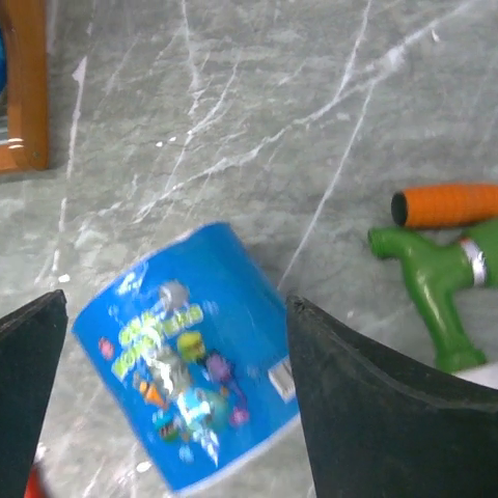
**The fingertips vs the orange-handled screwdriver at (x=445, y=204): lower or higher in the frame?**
Lower.

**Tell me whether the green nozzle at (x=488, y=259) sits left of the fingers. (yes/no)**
No.

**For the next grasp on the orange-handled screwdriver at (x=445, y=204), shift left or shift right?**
right

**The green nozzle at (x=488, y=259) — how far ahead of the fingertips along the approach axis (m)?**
0.077

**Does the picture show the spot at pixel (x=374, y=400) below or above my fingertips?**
Below.

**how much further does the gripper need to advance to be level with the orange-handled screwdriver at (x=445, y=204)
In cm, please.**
11.2

